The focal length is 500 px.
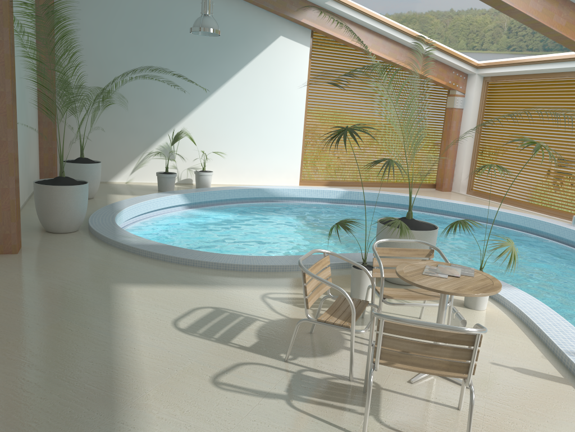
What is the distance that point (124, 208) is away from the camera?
7.86 meters

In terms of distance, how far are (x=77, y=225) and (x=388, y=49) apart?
8532mm

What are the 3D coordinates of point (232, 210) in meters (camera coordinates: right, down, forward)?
(-1.12, -0.12, 10.10)

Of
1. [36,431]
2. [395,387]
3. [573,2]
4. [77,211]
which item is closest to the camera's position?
[36,431]

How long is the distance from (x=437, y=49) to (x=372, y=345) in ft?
34.5

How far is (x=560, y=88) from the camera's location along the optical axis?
35.4 ft

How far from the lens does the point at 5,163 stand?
5269 mm

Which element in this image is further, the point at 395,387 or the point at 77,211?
the point at 77,211

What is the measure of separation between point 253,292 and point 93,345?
1674 millimetres

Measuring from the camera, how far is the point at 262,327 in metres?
4.10

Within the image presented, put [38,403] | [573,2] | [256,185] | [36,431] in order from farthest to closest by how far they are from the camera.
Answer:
[256,185] > [573,2] > [38,403] > [36,431]

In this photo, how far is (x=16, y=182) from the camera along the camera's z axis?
544 centimetres

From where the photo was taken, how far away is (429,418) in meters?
3.00

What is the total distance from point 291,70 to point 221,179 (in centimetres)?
301

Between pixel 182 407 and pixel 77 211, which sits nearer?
pixel 182 407

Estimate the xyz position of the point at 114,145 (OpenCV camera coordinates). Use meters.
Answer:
(-3.68, -1.49, 10.58)

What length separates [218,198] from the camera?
34.0ft

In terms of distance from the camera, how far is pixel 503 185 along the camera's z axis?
40.3 feet

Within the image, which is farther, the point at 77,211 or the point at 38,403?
the point at 77,211

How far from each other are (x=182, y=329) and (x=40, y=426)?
139cm

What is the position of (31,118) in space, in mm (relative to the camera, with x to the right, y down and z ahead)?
(-4540, -1729, 8839)

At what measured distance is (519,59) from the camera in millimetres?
11230

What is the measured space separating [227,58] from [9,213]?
6.79 m
